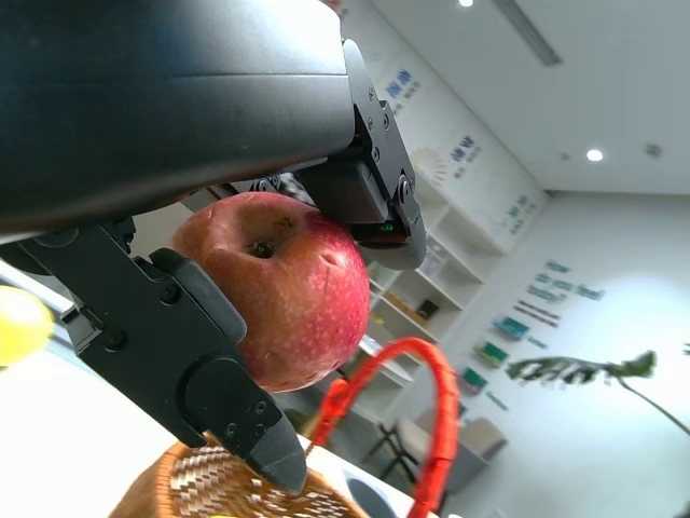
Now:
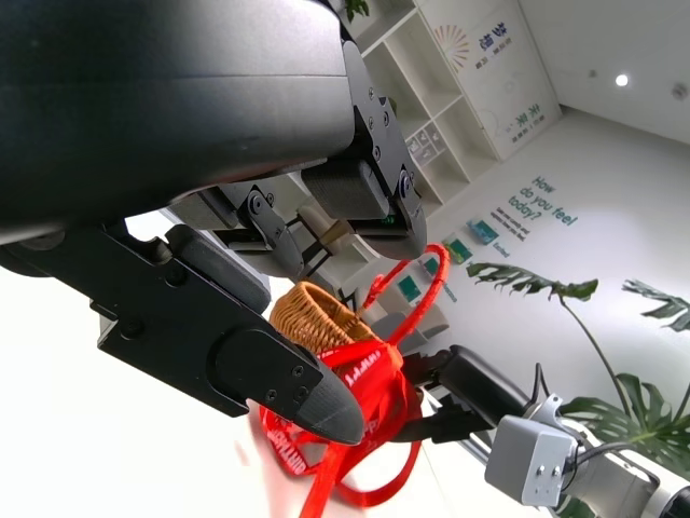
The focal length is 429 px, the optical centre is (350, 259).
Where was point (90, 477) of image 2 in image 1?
out of view
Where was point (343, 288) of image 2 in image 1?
[384, 422]
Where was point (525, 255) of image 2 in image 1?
[564, 342]
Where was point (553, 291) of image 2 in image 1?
[609, 375]
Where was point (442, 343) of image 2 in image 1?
[505, 463]
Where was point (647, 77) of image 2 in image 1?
[618, 145]
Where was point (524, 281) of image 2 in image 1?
[573, 370]
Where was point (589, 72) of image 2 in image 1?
[561, 156]
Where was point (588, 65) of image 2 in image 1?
[557, 149]
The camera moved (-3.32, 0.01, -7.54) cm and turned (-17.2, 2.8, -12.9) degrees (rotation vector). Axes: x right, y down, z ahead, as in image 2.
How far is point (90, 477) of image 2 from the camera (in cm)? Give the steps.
Same point in image 1: out of view, so can't triangulate
Depth by eye ≈ 22.3 cm
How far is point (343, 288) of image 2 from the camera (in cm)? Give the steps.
Same point in image 1: (384, 422)
Lens distortion: small
With the camera's turn undone = (384, 422) rotated by (17.2, -2.8, 12.9) degrees = (341, 288)
Disparity in x = 341 - 343 = -2 px, too small to triangulate
Depth by eye ≈ 438.9 cm
